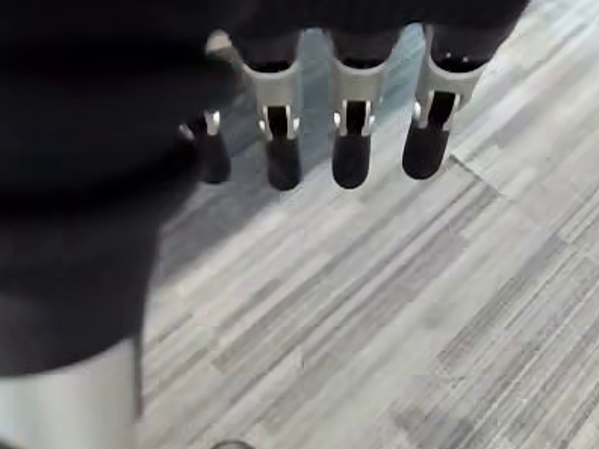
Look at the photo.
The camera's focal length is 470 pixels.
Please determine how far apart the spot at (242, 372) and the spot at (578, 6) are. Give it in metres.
~0.891 metres
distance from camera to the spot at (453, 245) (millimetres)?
~642 millimetres
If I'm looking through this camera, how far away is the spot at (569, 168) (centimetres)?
~70.1 centimetres
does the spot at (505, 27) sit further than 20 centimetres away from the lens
No
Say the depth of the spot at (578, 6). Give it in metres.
~0.894 metres
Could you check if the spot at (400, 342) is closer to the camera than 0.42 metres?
No
